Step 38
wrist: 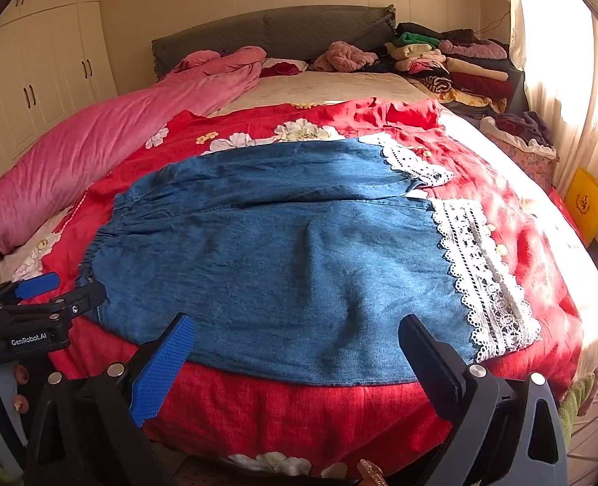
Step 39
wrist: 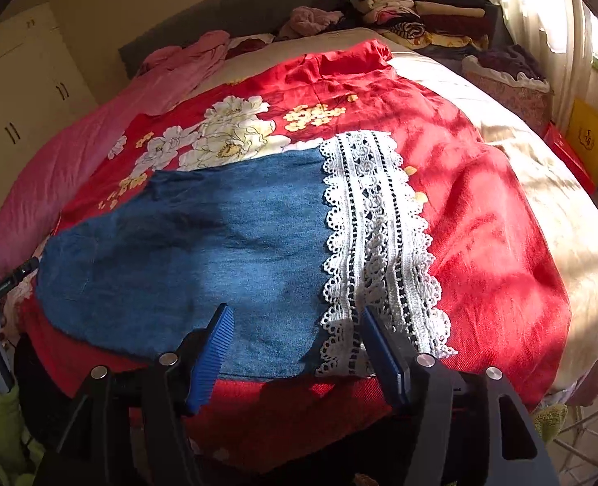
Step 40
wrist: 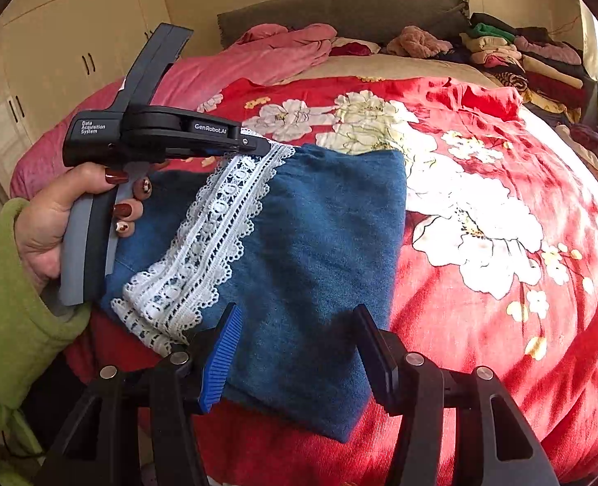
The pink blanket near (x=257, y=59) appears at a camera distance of 72.9 cm.
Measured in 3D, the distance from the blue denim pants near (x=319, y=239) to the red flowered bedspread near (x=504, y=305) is 13.8 cm.
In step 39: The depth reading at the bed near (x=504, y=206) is 16.0 cm.
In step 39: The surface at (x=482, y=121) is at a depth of 25.3 cm.
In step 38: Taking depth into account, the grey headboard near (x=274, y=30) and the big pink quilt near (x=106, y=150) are 179.0 cm apart.
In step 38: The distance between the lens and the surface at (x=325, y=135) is 47.2 cm.
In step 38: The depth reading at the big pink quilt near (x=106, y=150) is 49.2 cm.
